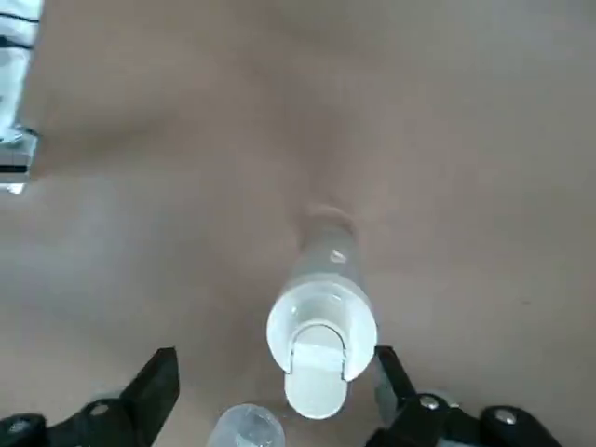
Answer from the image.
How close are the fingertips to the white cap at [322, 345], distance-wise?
2.1 centimeters
